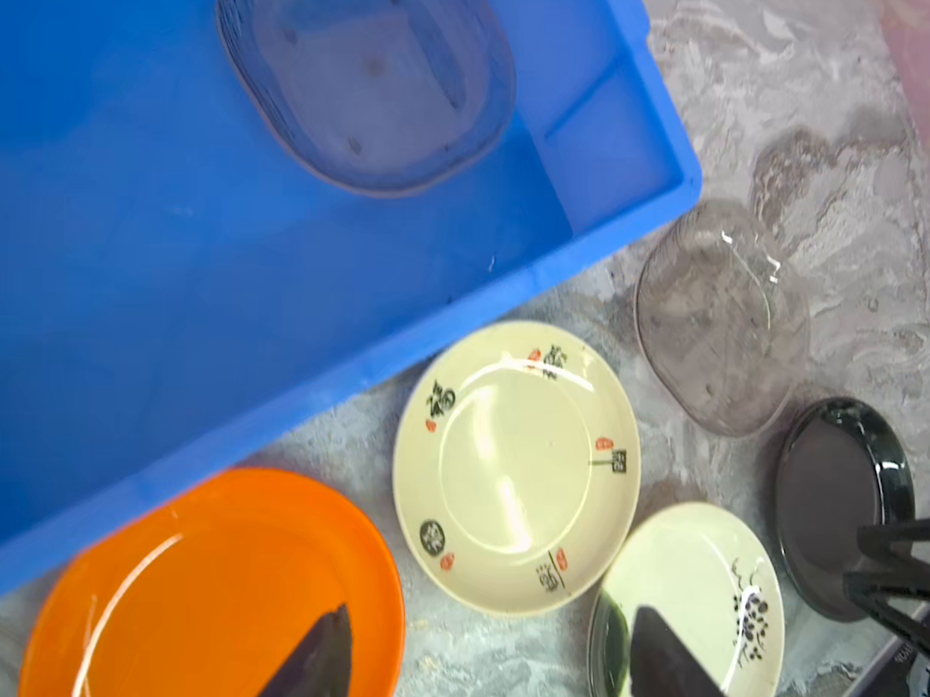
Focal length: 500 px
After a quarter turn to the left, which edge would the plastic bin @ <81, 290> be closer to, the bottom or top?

bottom

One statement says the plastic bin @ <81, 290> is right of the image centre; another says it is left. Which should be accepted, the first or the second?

the second

